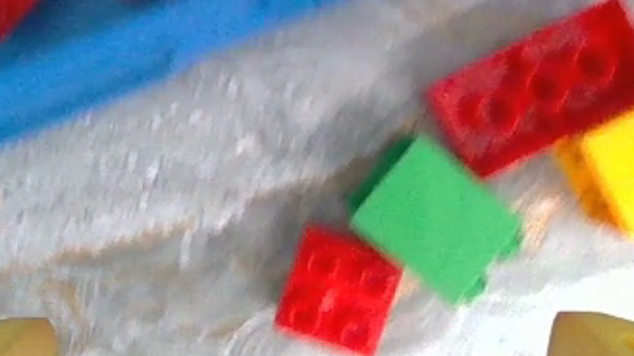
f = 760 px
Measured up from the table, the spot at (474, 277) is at 31 mm.
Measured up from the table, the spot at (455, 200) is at 31 mm.
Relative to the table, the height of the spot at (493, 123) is 17 mm.
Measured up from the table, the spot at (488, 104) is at 17 mm.
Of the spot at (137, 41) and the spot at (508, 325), the spot at (508, 325) is lower.
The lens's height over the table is 246 mm.
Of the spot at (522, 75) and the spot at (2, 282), the spot at (2, 282) is lower.
